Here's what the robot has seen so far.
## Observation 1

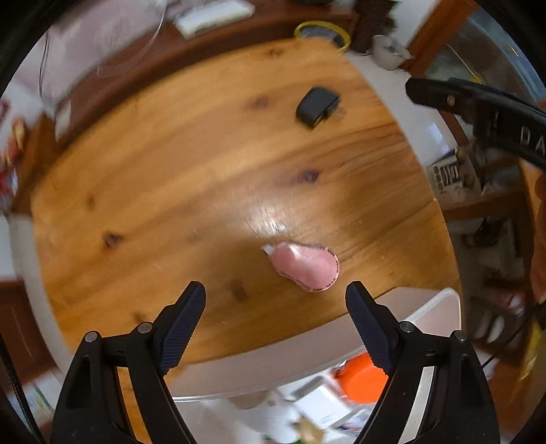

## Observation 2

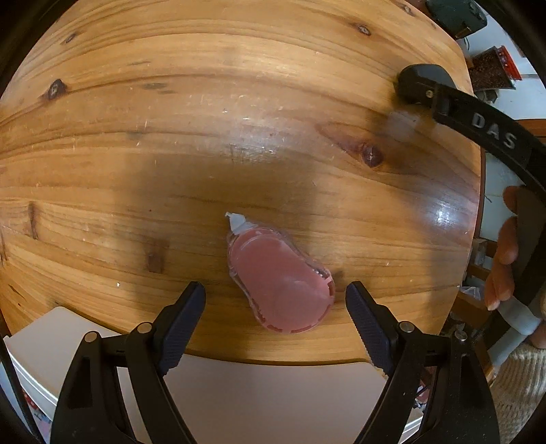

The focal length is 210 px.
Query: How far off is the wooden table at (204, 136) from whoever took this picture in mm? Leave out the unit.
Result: 98
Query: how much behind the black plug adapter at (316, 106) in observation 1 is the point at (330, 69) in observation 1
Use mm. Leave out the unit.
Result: 32
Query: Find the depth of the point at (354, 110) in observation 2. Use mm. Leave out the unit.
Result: 107
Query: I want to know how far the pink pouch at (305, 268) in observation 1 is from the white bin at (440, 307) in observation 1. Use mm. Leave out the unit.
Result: 151
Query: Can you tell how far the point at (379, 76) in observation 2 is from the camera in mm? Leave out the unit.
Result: 104
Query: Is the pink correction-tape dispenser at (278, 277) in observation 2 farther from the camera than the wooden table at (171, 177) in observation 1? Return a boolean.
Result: false
